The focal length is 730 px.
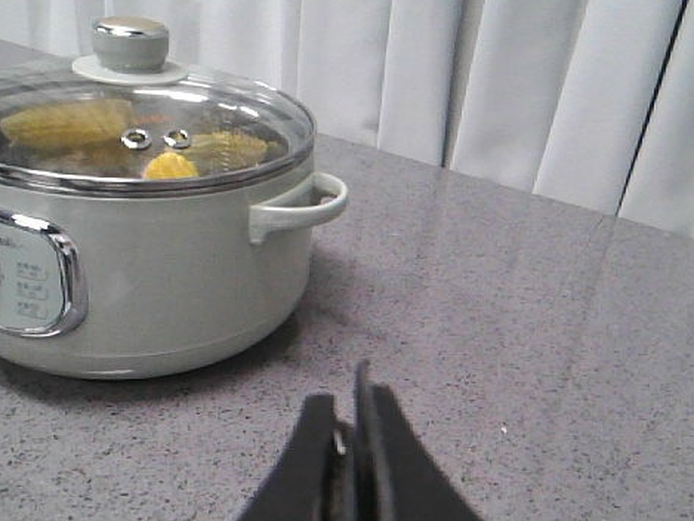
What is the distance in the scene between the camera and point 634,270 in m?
0.669

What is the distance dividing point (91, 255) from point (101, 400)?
0.101 m

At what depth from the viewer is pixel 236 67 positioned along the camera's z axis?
0.938 meters

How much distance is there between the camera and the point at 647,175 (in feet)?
2.451

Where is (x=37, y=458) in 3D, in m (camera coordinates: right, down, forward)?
(-0.163, 0.104, 0.388)

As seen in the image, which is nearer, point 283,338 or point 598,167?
point 283,338

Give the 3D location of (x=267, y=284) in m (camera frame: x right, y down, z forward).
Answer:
(-0.049, 0.015, 0.444)

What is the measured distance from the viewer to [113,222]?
374 mm

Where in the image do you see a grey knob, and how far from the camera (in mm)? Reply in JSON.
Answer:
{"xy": [130, 43], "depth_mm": 439}

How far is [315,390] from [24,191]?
20.8cm

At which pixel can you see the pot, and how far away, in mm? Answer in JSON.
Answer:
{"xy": [164, 281], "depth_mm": 398}

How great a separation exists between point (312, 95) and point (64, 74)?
1.449 ft

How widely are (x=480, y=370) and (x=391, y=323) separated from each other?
76 mm

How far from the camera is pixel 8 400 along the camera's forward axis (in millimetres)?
423

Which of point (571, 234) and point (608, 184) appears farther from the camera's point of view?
point (608, 184)

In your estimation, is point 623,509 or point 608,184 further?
point 608,184

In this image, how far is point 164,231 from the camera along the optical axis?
38.4 centimetres

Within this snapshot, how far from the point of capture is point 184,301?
1.341 feet

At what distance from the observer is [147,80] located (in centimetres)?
45.2
